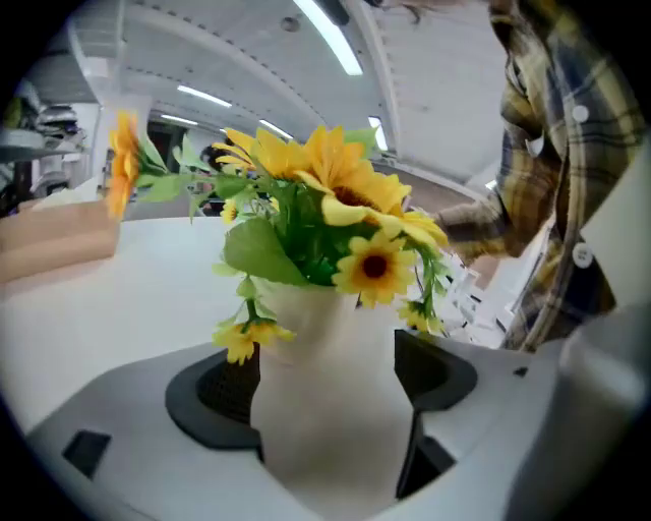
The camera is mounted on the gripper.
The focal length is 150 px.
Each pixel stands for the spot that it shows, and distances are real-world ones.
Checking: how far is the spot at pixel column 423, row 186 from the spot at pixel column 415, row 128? about 179.6 cm
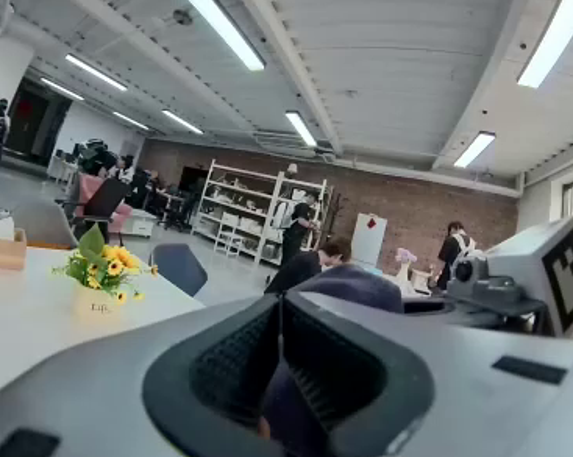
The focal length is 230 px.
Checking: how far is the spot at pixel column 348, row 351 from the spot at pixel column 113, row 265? about 55.4 cm
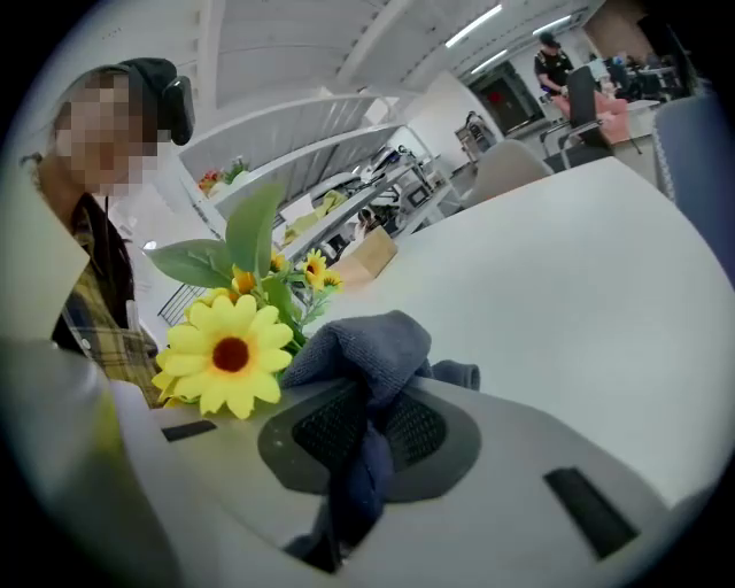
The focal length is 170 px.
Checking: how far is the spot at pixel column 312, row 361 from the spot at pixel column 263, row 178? about 104.1 cm
